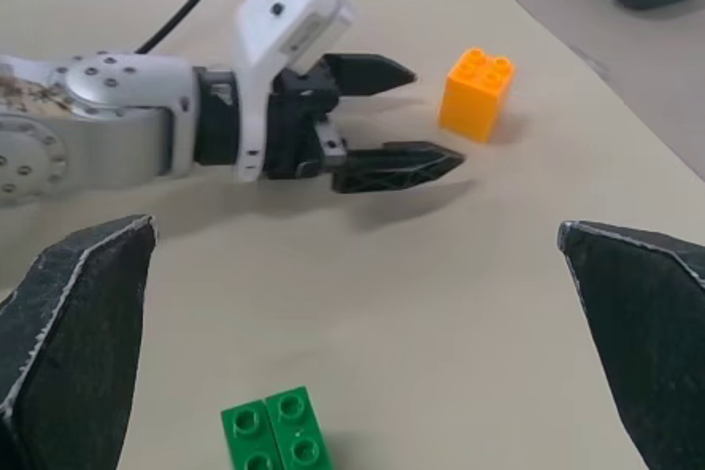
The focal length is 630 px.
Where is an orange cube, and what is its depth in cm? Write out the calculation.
Position in the image: (480, 80)
Opposite edges: (460, 133), (488, 56)
Apparent span = √((488 − 460)² + (133 − 56)²) = 82 px
Physical span ≈ 4.7 cm
Distance from the camera = focal length × physical span ÷ apparent span = 630 × 4.7 ÷ 82 = 36.1 cm
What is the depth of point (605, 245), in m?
0.090
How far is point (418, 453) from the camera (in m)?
0.238
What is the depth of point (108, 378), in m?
0.077
